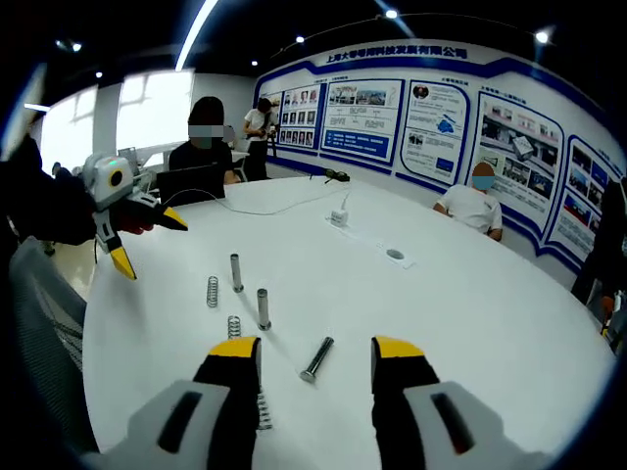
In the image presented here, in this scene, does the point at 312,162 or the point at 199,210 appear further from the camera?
the point at 312,162

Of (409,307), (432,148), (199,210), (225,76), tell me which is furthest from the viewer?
(225,76)

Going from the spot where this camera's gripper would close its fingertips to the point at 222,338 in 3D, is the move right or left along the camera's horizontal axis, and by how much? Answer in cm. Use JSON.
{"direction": "left", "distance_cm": 11.4}

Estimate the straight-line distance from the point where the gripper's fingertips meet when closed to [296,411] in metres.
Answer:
0.101

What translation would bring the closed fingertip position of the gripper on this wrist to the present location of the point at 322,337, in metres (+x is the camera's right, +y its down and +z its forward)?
(0.003, 0.053, 0.105)

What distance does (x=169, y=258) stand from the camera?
1.040 ft

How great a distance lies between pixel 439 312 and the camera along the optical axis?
10.98 inches

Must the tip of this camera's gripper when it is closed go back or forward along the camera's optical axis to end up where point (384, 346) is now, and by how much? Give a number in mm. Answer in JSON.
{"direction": "back", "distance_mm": 36}

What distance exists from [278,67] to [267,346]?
4664 millimetres

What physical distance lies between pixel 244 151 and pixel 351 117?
4.634 ft

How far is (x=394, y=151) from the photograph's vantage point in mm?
2024

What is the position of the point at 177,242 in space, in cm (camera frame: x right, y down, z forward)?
(-29.6, 0.0, 36.7)

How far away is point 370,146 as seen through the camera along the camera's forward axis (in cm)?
223.0

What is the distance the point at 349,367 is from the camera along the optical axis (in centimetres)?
19.5

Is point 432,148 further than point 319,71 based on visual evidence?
No

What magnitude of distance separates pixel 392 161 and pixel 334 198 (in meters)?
1.709

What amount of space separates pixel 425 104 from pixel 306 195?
1872mm

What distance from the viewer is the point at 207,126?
72.4cm

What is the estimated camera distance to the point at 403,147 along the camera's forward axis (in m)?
1.926

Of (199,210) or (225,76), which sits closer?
(199,210)

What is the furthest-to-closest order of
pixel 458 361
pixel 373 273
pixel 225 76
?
pixel 225 76 → pixel 373 273 → pixel 458 361

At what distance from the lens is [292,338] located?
22.4cm

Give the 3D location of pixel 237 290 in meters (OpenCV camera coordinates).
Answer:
(-0.116, 0.070, 0.280)

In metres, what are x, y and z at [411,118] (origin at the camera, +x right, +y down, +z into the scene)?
(0.998, -1.301, 1.726)

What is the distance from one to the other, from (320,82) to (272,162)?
1935mm

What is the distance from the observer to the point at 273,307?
26.3cm

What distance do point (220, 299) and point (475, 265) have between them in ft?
1.918
